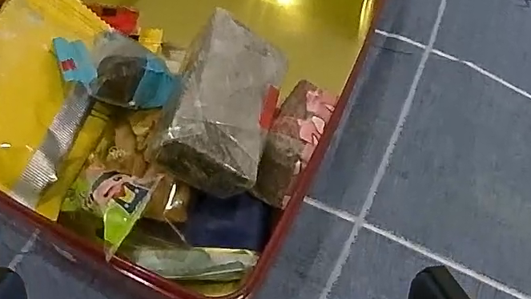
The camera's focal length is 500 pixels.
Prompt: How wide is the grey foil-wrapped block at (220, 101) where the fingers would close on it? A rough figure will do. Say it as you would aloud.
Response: Thirty-one millimetres.

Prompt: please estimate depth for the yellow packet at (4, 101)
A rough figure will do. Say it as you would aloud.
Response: One hundred seventy-six millimetres.

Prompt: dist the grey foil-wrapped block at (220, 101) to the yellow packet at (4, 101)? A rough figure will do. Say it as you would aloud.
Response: Eighty-two millimetres.

